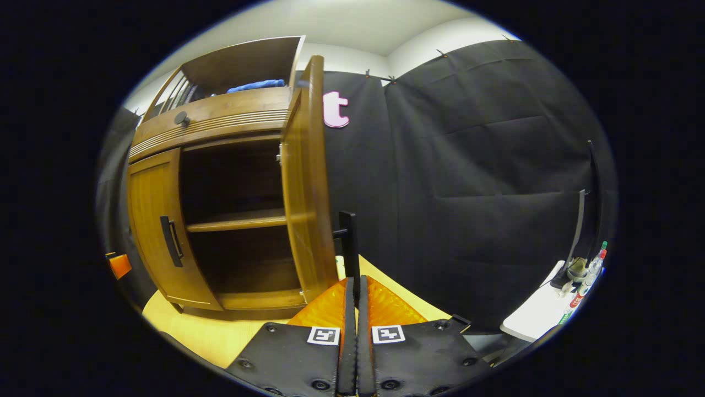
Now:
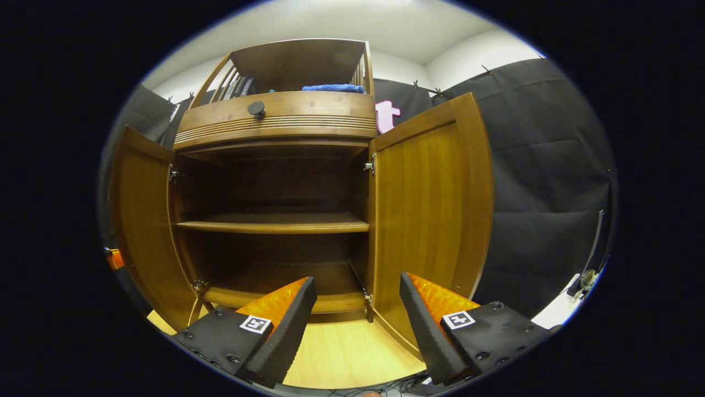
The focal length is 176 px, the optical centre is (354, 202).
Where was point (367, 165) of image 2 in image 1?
[277, 157]
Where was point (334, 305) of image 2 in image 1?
[276, 302]
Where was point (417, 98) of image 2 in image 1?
[368, 87]
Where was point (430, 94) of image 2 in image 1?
[383, 82]
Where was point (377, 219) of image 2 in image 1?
[286, 211]
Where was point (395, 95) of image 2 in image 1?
[345, 86]
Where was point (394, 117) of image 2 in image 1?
[341, 107]
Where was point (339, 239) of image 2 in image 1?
[285, 235]
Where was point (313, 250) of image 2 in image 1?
[262, 247]
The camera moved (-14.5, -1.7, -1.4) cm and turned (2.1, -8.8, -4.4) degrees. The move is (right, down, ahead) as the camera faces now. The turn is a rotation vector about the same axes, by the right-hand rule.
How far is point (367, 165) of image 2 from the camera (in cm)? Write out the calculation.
In image 1: (277, 157)
Lens distortion: too large to triangulate
Depth ~ 42.3 cm
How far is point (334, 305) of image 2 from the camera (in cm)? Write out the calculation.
In image 1: (276, 302)
Lens distortion: too large to triangulate
Depth ~ 47.8 cm
